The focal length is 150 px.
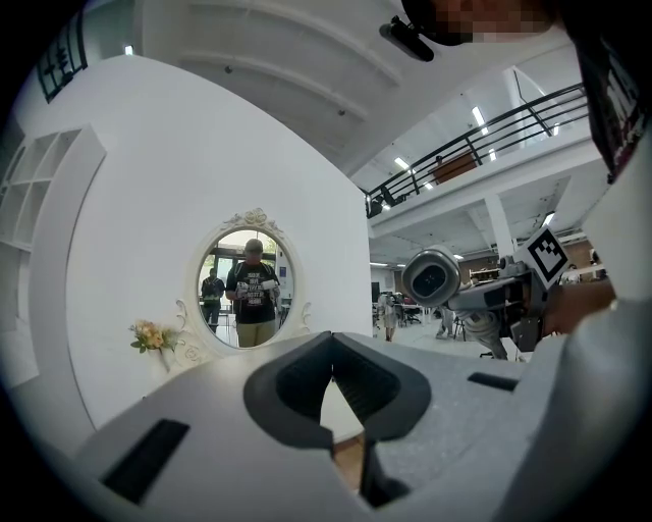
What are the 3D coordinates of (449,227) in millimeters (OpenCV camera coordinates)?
(2757, -714, 2921)

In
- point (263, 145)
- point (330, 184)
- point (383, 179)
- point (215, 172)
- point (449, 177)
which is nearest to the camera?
point (215, 172)

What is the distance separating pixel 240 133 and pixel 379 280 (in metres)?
4.910

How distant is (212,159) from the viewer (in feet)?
1.986

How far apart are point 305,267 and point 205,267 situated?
1.558 feet

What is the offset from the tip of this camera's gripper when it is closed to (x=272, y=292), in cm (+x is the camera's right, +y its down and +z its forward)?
(-27.8, 10.7, 60.8)

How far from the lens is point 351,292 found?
3.165 feet

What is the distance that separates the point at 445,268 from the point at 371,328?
3.318ft

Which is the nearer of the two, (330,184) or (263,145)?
(263,145)

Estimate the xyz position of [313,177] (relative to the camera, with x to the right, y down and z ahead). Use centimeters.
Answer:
(-9.7, -54.1, 94.8)

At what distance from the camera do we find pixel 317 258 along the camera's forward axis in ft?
2.811

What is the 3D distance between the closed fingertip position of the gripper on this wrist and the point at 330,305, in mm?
775

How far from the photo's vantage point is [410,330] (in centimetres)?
416.3

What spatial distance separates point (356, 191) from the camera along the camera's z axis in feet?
3.883

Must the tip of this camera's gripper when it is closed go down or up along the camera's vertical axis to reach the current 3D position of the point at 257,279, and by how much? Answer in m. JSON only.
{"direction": "down", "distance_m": 0.044}

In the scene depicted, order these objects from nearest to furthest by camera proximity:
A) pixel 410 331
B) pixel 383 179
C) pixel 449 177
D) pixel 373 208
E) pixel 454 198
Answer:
pixel 454 198
pixel 449 177
pixel 373 208
pixel 410 331
pixel 383 179

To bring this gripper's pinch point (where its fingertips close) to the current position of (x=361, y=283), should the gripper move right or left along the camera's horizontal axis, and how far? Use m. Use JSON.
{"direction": "right", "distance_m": 0.218}

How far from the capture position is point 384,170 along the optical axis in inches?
197.58

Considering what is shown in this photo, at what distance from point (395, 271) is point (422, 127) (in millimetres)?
4711

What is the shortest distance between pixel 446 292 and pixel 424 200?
2985 mm

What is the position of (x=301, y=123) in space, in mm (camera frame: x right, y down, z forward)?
(-771, -3888, 3537)

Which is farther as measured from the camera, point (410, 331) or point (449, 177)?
point (410, 331)

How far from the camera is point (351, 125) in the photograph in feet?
11.753

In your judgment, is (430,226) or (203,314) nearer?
(203,314)

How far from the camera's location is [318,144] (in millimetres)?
4251

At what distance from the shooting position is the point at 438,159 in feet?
7.935

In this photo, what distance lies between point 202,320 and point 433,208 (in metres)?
3.199
